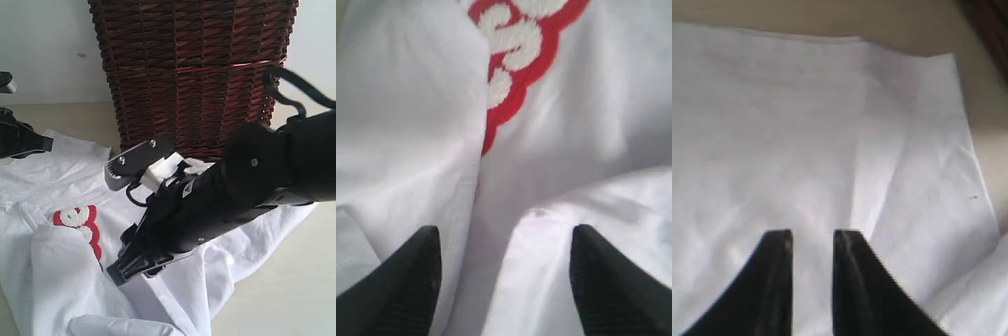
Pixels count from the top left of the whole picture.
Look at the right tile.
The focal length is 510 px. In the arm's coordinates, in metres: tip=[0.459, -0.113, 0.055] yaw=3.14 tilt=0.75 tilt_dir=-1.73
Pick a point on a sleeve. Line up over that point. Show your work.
Sleeve: pixel (752, 134)
Spot straight below the gripper: (786, 293)
Gap right in the image ≈ -0.015 m
Gap up in the image ≈ 0.064 m
Image right, in the arm's axes = (cos(yaw), sin(yaw)) = (cos(3.14), sin(3.14)) = (-1.000, 0.002)
Image up, in the arm's axes = (-sin(yaw), cos(yaw)) = (-0.002, -1.000)
Move = gap right · image right + gap up · image up = -0.015 · (-1.000, 0.002) + 0.064 · (-0.002, -1.000) = (0.015, -0.064) m
New position = tip + move = (0.459, -0.113) + (0.015, -0.064) = (0.474, -0.177) m
Distance to move = √(0.015² + (-0.064)²) = 0.066 m
Lined up to begin with (within 0.02 m)? 0.066 ≥ 0.02, so no
